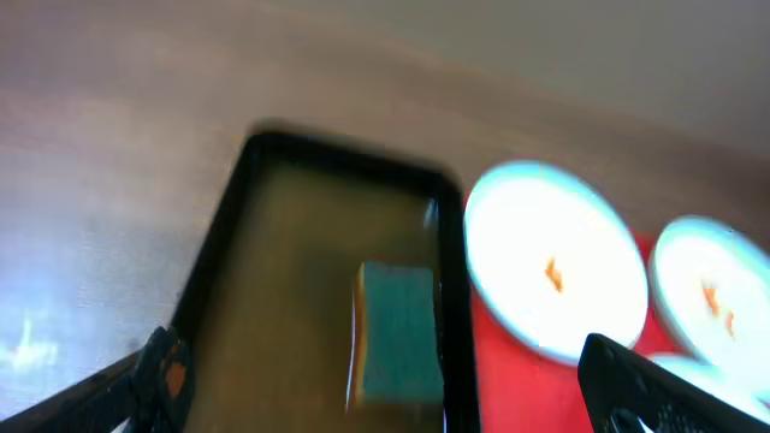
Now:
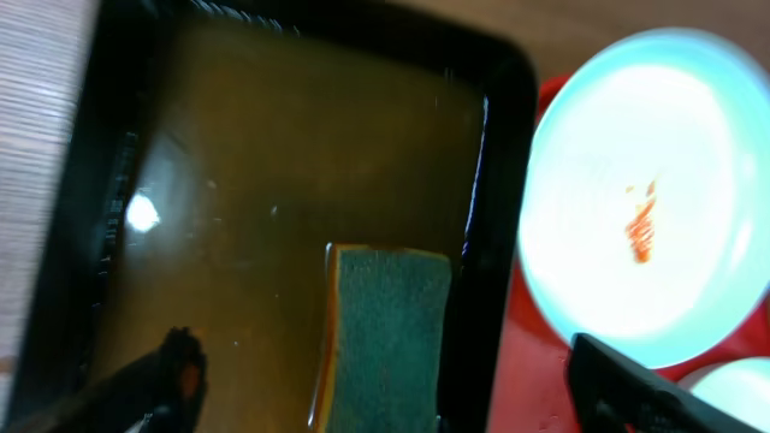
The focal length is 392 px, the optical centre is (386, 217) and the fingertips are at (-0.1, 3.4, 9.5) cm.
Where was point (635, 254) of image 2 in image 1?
[554, 285]
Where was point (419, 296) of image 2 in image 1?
[415, 288]
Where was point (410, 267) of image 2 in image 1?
[408, 272]
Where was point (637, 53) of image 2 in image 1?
[506, 175]
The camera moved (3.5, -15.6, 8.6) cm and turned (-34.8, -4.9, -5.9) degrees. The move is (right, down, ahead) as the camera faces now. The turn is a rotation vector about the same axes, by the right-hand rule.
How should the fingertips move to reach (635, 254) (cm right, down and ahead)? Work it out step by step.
In image 1: (554, 285)
Lens distortion: small
Corrected for the turn = (554, 285) rotated by (34.8, 4.9, 5.9) degrees = (615, 55)
Disparity in y = 55 - 254 = -199 px
Pixels from centre = 55 - 217 = -162 px
Depth = (focal length * move down - pixels from centre * move ahead) / disparity = (392 * (-15.6) - (-162) * 8.6) / (-199) = (-6115.2 - (-1393.2)) / (-199) = -4722 / (-199) = 23.7 cm
Right of the camera: about 15.2 cm
Down from the camera: about 2.3 cm
Offset = (right, down, depth) - fingertips = (15.2, 2.3, 23.7) - (-0.1, 3.4, 9.5) = (15.3, -1.1, 14.2) cm
Between the fingers? no
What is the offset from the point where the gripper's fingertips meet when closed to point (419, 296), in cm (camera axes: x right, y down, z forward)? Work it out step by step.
In image 1: (415, 288)
Lens distortion: small
Corrected for the turn = (415, 288) rotated by (34.8, 4.9, 5.9) degrees = (459, 43)
Disparity in y = 43 - 296 = -253 px
Pixels from centre = 43 - 217 = -174 px
Depth = (focal length * move down - pixels from centre * move ahead) / disparity = (392 * (-15.6) - (-174) * 8.6) / (-253) = (-6115.2 - (-1496.4)) / (-253) = -4618.8 / (-253) = 18.3 cm
Right of the camera = (x - centre x) * depth / focal length = (419 - 386) * 18.3 / 392 = 1.5 cm
Down from the camera = (y - centre y) * depth / focal length = (296 - 217) * 18.3 / 392 = 3.7 cm
Offset = (right, down, depth) - fingertips = (1.5, 3.7, 18.3) - (-0.1, 3.4, 9.5) = (1.6, 0.3, 8.8) cm
Between the fingers? no
